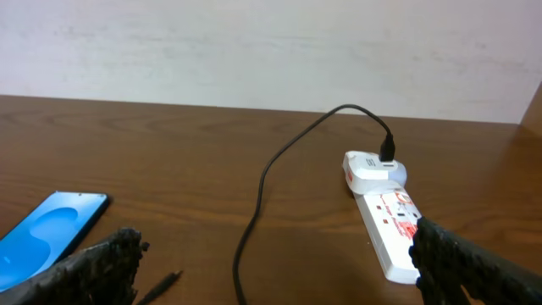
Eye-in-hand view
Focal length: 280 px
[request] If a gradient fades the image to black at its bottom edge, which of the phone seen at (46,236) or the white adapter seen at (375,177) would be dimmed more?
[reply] the phone
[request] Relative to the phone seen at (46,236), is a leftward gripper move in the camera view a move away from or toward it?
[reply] toward
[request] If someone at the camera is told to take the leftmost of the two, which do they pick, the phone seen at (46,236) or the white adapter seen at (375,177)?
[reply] the phone
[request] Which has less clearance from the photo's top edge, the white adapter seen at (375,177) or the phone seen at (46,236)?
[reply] the white adapter
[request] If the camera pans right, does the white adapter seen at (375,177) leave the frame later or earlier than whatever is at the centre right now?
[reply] later
